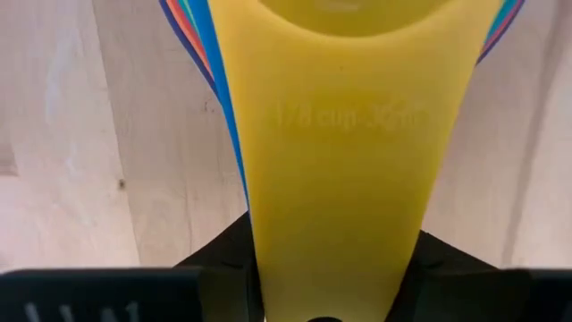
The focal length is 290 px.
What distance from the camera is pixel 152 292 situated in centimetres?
3.5

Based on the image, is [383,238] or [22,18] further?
[22,18]

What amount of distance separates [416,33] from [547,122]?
0.124 meters

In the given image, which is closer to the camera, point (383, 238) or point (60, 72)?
point (383, 238)

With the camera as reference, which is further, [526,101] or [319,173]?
[526,101]

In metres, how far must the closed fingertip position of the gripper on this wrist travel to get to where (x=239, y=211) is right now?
0.039

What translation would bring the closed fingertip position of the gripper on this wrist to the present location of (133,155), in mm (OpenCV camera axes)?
(-76, -23, 13)

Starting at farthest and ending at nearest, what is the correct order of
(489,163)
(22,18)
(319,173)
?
(489,163), (22,18), (319,173)

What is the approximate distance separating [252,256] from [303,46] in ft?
0.150

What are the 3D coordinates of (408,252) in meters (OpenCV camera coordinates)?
(0.027, 0.020, 0.065)

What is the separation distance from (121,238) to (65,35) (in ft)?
0.285

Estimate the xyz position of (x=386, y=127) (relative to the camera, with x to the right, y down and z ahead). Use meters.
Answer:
(0.017, -0.006, 0.051)

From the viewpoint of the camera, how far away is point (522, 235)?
0.458ft

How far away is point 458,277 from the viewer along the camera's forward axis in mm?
50

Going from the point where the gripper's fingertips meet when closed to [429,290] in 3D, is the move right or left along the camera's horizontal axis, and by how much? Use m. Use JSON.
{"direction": "right", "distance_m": 0.019}

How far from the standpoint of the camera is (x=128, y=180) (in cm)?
12.5

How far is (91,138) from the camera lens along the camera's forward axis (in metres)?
0.120

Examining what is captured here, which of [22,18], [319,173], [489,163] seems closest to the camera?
[319,173]

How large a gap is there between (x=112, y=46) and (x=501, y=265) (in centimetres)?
20.3

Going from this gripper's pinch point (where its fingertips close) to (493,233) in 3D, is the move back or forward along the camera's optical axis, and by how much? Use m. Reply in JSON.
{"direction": "forward", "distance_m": 0.029}

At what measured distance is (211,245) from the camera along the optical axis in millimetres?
69

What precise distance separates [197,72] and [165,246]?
0.262ft

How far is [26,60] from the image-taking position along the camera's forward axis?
11.2cm

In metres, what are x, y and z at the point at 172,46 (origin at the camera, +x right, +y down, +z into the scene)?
(-0.045, -0.046, 0.112)

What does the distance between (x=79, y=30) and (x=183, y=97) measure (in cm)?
4.5

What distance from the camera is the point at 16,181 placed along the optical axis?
0.405ft

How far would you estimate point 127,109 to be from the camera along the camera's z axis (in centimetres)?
11.8
